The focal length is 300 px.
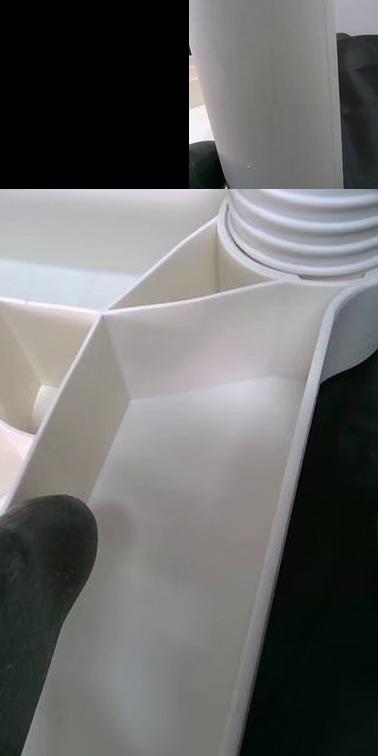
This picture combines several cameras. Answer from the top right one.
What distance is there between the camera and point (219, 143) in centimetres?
7.6

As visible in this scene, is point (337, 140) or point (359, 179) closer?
point (337, 140)

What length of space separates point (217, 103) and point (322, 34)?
0.029 m

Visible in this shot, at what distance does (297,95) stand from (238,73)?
1.3cm

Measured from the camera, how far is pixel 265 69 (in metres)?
0.062

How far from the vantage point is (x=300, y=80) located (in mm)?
64

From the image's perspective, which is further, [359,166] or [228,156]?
[359,166]

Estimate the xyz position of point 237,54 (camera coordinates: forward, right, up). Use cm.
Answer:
(6.2, -0.9, 0.8)

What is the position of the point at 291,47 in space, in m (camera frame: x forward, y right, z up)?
(0.061, 0.002, 0.009)

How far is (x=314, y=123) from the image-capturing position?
0.069 meters

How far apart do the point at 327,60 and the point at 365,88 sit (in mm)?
312

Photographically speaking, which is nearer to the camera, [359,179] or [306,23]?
[306,23]

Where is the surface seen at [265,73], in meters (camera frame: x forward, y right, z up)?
(0.062, -0.004, 0.004)

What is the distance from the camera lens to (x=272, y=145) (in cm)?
6.8

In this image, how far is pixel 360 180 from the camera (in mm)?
214

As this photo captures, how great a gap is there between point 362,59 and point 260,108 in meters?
0.415

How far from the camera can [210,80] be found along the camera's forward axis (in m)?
0.068

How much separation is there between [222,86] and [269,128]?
1.4 centimetres

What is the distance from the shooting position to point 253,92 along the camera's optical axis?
6.4cm

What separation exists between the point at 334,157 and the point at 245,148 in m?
0.024

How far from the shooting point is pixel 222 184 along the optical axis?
8.9 cm
